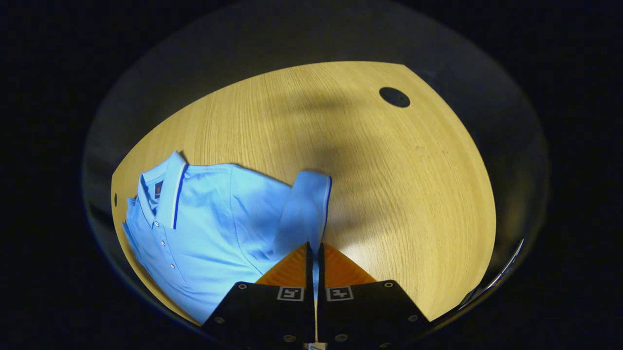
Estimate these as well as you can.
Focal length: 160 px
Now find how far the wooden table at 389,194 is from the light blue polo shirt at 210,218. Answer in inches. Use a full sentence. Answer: The distance of the light blue polo shirt at 210,218 from the wooden table at 389,194 is about 8.3 inches.
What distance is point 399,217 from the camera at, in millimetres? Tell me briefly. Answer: The distance between the lens and point 399,217 is 145 millimetres.
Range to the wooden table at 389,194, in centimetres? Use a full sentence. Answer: Looking through the camera, the wooden table at 389,194 is about 15.3 centimetres away.
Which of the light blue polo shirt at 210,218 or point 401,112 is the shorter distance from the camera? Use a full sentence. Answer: Comparing the light blue polo shirt at 210,218 with point 401,112, the nearer to the camera is the light blue polo shirt at 210,218.
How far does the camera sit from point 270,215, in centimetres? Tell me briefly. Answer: The camera sees point 270,215 at a depth of 15.5 centimetres.
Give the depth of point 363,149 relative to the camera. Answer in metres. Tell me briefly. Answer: The distance between the lens and point 363,149 is 0.170 metres.
